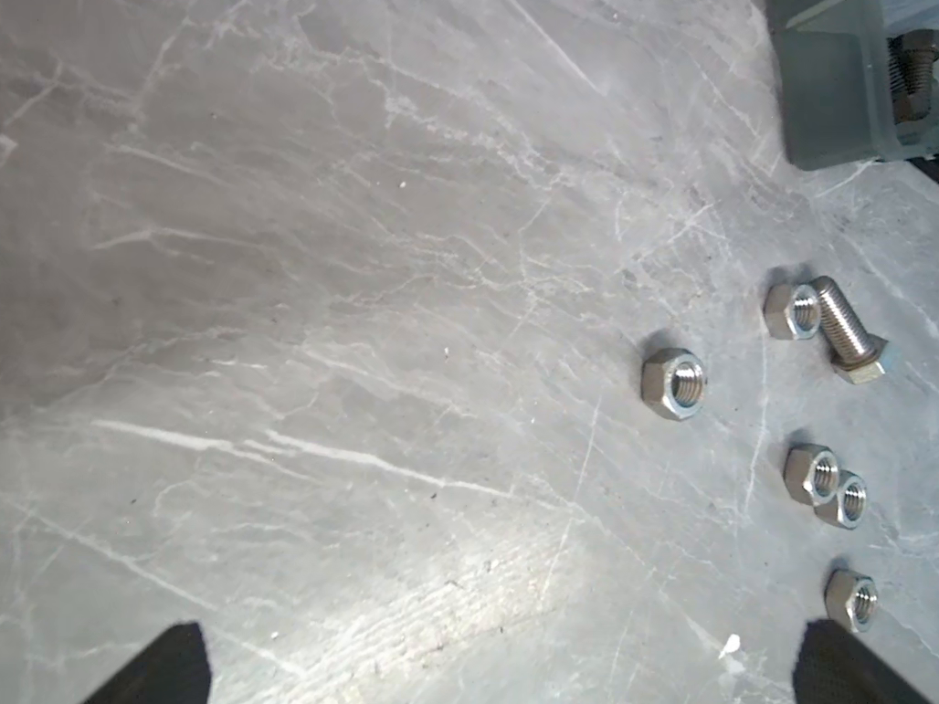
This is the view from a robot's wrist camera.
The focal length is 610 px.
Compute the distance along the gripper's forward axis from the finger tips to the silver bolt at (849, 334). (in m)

0.188 metres.

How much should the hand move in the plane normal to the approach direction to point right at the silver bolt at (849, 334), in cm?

16.0 centimetres right; 5.1 centimetres down.

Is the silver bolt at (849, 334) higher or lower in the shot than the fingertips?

Higher.

